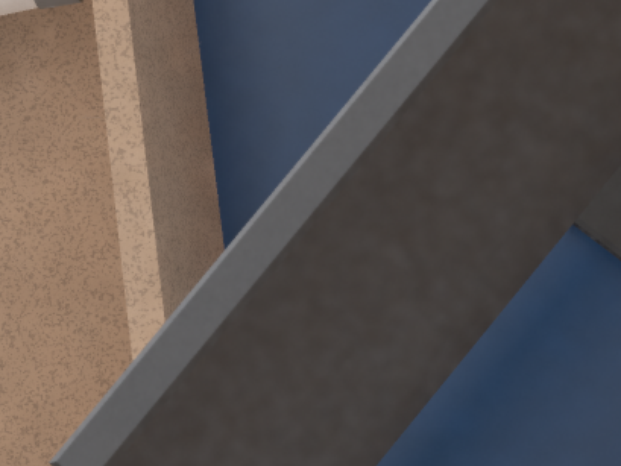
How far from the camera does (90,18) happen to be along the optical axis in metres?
0.71

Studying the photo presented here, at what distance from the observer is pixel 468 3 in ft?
0.83

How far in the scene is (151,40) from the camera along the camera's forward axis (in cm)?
56.7

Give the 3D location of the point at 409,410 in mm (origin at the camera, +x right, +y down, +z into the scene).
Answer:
(33, 59, 546)

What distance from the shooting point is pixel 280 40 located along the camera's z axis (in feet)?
2.30

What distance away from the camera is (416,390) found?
52.5 cm

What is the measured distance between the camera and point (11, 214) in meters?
0.69

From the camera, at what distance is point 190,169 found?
2.027 feet

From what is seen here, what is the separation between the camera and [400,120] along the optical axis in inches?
9.98

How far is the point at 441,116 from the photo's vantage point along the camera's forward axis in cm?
27.7
